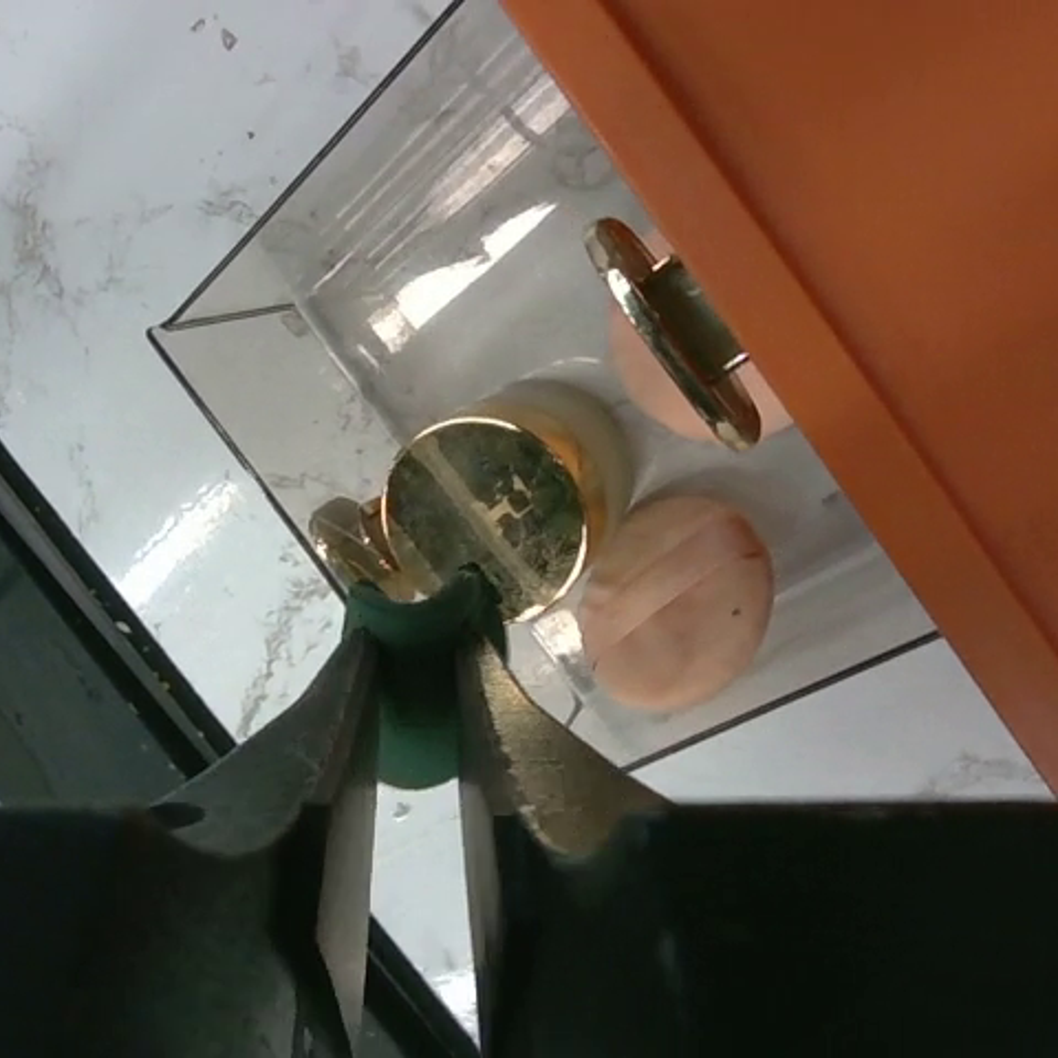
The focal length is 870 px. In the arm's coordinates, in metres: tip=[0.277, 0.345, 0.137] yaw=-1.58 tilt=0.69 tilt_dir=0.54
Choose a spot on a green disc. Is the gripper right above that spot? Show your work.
Green disc: pixel (426, 710)
Spot straight below the gripper: (417, 652)
Error right in the picture ~ 0.004 m
Error up in the picture ~ -0.007 m
Picture right, in the arm's axes = (cos(yaw), sin(yaw)) = (cos(-1.58), sin(-1.58)) = (-0.009, -1.000)
Picture up, in the arm's axes = (-sin(yaw), cos(yaw)) = (1.000, -0.009)
Move = error right * picture right + error up * picture up = 0.004 * (-0.009, -1.000) + (-0.007) * (1.000, -0.009) = (-0.007, -0.004) m
New position = tip + move = (0.277, 0.345) + (-0.007, -0.004) = (0.270, 0.341) m
Length of the move = sqrt((-0.007)**2 + (-0.004)**2) = 0.008 m
Lined up (within 0.02 m)? 0.008 < 0.02, so yes
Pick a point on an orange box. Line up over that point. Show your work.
Orange box: pixel (873, 245)
Spot straight below the gripper: (417, 652)
Error right in the picture ~ 0.060 m
Error up in the picture ~ 0.066 m
Picture right, in the arm's axes = (cos(yaw), sin(yaw)) = (cos(-1.58), sin(-1.58)) = (-0.009, -1.000)
Picture up, in the arm's axes = (-sin(yaw), cos(yaw)) = (1.000, -0.009)
Move = error right * picture right + error up * picture up = 0.060 * (-0.009, -1.000) + 0.066 * (1.000, -0.009) = (0.065, -0.061) m
New position = tip + move = (0.277, 0.345) + (0.065, -0.061) = (0.342, 0.284) m
Length of the move = sqrt(0.065**2 + (-0.061)**2) = 0.089 m
Lined up to begin with (within 0.02 m)? 0.089 >= 0.02, so no
